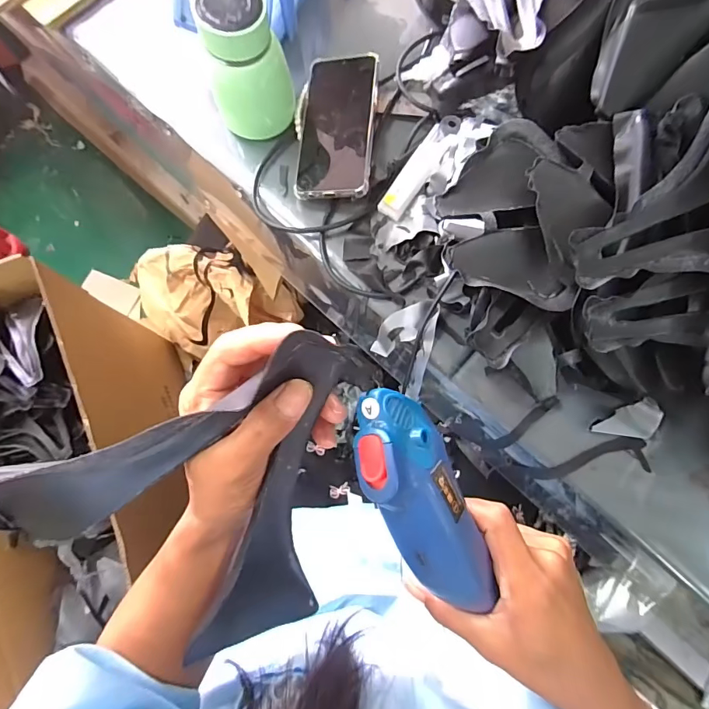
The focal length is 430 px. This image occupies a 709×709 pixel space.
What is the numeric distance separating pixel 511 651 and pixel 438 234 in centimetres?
35.8

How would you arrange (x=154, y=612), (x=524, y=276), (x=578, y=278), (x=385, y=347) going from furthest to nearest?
(x=385, y=347)
(x=524, y=276)
(x=578, y=278)
(x=154, y=612)

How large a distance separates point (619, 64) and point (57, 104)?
1723 millimetres

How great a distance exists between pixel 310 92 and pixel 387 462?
0.440 metres

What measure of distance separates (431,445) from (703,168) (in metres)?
0.332

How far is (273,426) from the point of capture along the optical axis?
0.200 m

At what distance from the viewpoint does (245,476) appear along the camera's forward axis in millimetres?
213

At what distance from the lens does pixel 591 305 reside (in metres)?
0.328

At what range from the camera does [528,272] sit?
363 mm

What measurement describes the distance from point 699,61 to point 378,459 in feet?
1.439

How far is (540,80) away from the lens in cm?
42.1

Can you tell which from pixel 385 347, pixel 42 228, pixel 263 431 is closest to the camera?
pixel 263 431

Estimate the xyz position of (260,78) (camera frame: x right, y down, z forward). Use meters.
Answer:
(-0.095, -0.279, 0.455)

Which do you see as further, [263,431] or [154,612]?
[154,612]

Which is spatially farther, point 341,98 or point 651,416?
point 341,98

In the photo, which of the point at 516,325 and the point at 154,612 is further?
the point at 516,325

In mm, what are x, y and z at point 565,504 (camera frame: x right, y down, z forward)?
(219, 156, 438)

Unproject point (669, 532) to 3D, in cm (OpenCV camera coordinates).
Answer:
(30.5, 17.3, 40.4)

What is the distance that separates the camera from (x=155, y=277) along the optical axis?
45.23 inches

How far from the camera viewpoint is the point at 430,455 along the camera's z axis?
8.29 inches

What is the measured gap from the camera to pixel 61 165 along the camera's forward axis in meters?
1.511

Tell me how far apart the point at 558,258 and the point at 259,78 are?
34.6 centimetres

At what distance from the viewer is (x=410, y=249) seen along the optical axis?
45.2 cm
